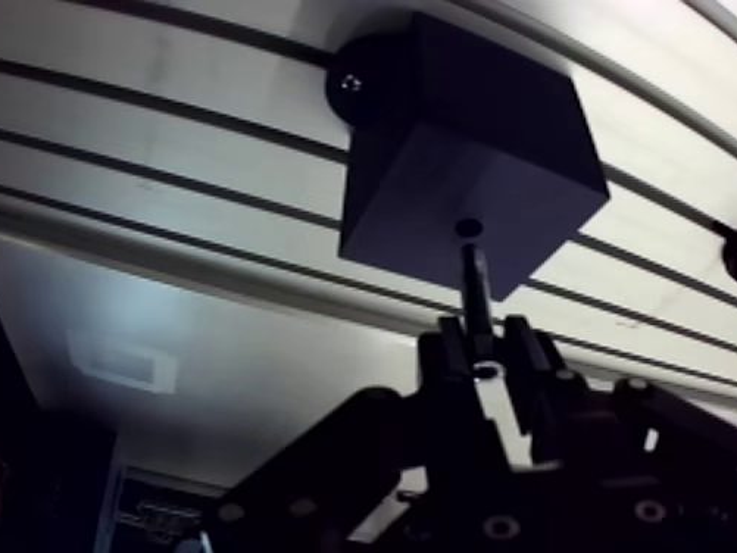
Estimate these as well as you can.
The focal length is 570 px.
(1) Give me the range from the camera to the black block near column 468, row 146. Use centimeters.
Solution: 16.8 centimeters
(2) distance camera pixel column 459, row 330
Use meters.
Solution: 0.165 meters
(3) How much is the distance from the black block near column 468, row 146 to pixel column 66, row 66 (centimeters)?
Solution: 18.9 centimeters
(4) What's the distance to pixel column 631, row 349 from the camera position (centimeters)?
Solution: 41.0 centimeters
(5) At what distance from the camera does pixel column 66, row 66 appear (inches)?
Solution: 8.8 inches
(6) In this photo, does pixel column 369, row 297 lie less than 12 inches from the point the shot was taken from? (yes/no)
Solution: no
